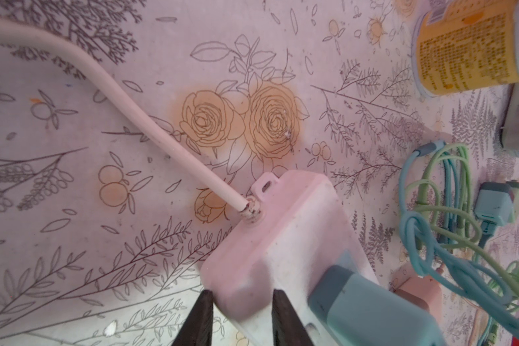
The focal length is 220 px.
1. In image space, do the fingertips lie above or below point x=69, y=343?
above
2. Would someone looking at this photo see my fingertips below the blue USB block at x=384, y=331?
no
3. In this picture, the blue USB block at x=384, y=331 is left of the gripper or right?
right
